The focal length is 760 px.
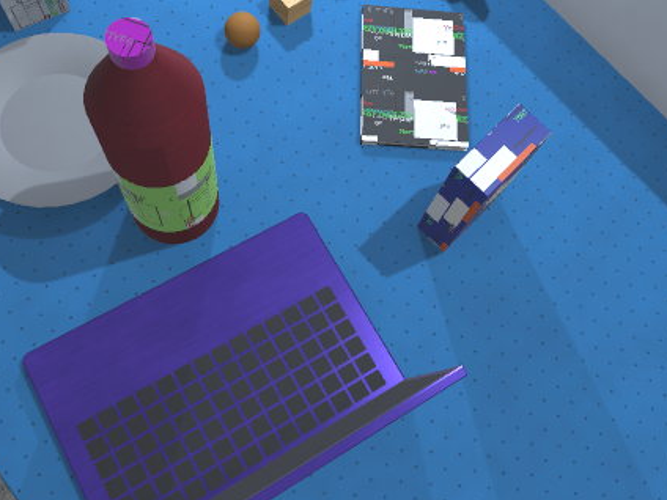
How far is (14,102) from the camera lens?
2.600ft

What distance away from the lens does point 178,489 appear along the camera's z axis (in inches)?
27.30

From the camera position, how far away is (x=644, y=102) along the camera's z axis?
87.1 centimetres

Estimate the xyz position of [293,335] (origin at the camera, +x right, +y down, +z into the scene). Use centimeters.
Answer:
(-3.8, 8.2, 74.2)

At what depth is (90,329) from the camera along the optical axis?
0.726 metres

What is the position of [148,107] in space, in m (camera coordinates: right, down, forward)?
(-0.128, -0.099, 0.524)

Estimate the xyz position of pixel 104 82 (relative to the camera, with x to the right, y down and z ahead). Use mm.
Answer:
(-157, -116, 519)

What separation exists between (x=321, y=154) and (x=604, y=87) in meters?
0.350

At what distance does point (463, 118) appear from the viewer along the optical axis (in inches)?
32.68

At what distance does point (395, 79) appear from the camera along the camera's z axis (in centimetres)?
83.6

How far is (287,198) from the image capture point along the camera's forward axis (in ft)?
2.607

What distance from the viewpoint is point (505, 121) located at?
66.0 centimetres

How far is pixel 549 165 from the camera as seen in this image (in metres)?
0.835
